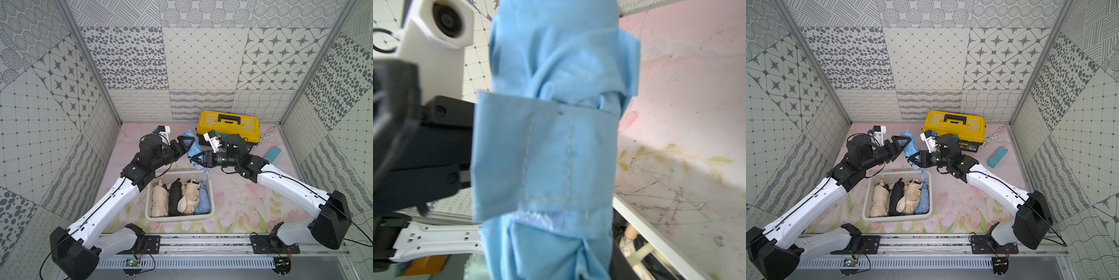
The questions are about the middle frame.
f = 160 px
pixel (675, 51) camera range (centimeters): 37
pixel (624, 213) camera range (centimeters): 19
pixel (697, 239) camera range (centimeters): 24
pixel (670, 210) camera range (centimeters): 28
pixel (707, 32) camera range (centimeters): 33
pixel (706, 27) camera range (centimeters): 34
